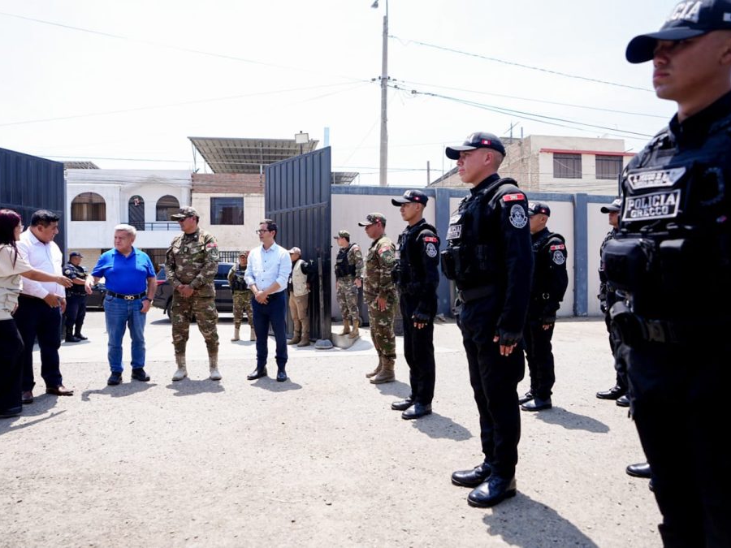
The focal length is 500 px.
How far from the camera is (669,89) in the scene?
1.59m

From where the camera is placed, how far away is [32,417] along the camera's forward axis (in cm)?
458

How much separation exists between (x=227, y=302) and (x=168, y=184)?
15481mm

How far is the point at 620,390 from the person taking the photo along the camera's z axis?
510cm

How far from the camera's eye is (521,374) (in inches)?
113

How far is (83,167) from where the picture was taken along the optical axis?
3105 cm

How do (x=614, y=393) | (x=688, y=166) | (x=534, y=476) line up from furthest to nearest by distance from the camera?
(x=614, y=393)
(x=534, y=476)
(x=688, y=166)

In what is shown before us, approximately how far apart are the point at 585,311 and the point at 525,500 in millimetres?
11681

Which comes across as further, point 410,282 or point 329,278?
point 329,278

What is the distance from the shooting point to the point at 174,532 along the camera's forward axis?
254cm

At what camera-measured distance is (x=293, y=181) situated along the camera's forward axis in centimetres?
952

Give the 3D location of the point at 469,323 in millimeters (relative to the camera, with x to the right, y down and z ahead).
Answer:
(608, 288, 2907)

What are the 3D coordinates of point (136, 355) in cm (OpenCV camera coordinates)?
(-274, 98, 603)

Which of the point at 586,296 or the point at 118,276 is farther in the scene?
the point at 586,296

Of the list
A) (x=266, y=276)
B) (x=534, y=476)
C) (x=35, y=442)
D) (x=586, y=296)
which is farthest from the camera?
(x=586, y=296)

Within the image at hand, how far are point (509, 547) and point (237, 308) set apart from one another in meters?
7.75

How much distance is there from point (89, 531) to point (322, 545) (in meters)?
1.21

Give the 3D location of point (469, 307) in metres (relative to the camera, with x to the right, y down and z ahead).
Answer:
(0.62, 0.20, 2.97)

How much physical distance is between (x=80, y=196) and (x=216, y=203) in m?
6.97

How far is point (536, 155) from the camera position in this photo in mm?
31845

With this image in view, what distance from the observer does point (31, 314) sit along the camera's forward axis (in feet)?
16.7

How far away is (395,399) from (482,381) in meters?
2.26

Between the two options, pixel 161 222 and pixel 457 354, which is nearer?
pixel 457 354
